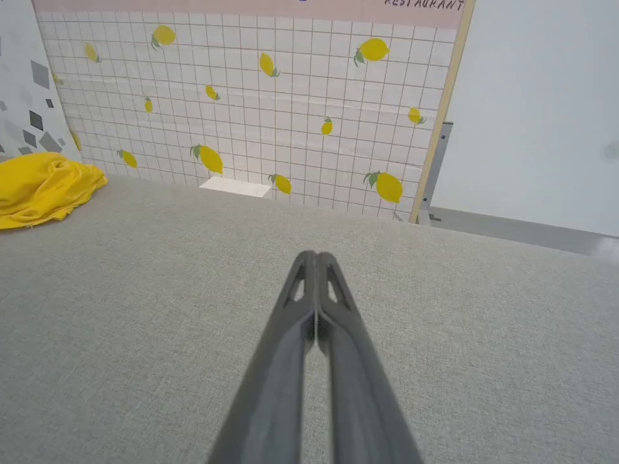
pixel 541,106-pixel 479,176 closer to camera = Pixel 541,106.
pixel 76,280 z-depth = 0.313m.
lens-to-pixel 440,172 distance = 1.048m.
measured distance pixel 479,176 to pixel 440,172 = 0.119m.
